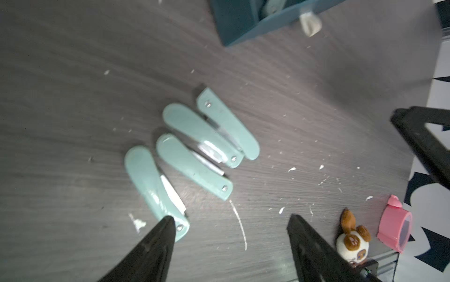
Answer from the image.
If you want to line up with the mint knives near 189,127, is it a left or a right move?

left

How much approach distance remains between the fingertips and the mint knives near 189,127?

8 cm

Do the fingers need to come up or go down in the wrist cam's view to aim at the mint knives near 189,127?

up

